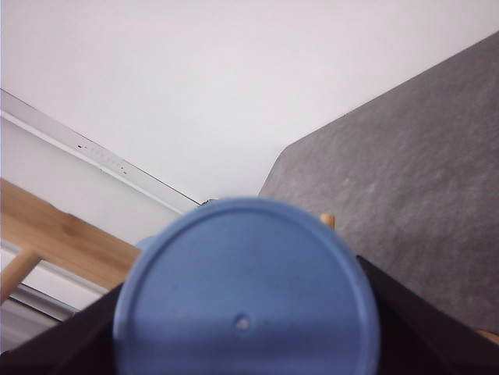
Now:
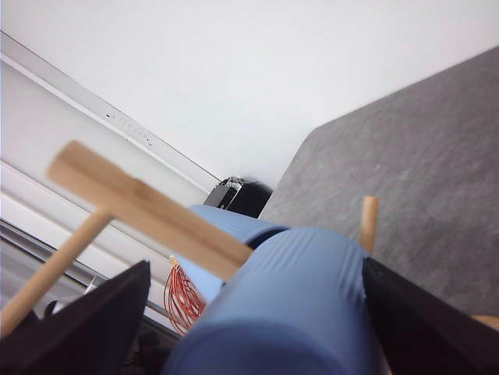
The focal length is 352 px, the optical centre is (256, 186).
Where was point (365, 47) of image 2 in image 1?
[326, 65]
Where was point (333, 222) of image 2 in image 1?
hidden
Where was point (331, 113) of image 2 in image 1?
[300, 131]
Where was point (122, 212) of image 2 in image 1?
[49, 251]
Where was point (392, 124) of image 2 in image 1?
[358, 138]
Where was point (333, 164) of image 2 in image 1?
[304, 181]
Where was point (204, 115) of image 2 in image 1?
[176, 139]
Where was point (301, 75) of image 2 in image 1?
[267, 95]
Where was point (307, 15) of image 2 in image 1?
[267, 36]
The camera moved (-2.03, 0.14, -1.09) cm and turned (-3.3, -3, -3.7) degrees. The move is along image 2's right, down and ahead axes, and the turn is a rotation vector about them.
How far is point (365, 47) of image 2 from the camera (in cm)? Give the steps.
Same point in image 1: (326, 65)
Lens distortion: small
Without the rotation = (326, 65) rotated by (3.3, 3, 3.7) degrees = (356, 46)
Shift in x = 356 − 365 = -9 px, too small to triangulate
Depth by eye ≈ 67.2 cm
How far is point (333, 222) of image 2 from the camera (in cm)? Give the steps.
Same point in image 1: hidden, so can't triangulate
Depth by eye ≈ 62.6 cm
